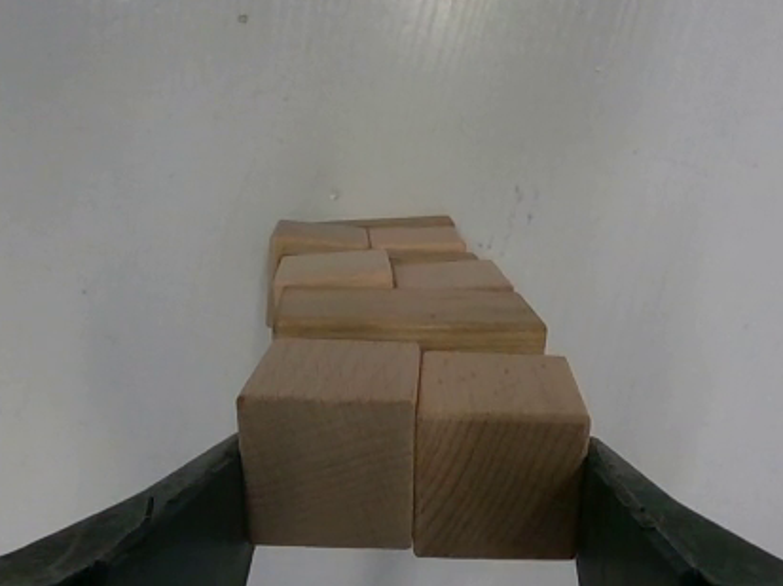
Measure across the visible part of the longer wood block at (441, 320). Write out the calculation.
Real span ≈ 5.9 cm
Edges: (277, 318), (541, 322)
Span in pixels = √((541 − 277)² + (322 − 318)²) = 264 px
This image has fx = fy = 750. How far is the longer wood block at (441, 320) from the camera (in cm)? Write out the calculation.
Distance from the camera = focal length × real span ÷ span in pixels = 750 × 5.9 ÷ 264 = 16.8 cm
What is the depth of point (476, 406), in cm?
13.2
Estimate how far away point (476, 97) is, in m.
0.258
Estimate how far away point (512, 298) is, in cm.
18.2
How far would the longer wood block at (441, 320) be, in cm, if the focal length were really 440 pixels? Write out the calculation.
Distance from the camera = focal length × real span ÷ span in pixels = 440 × 5.9 ÷ 264 = 9.8 cm
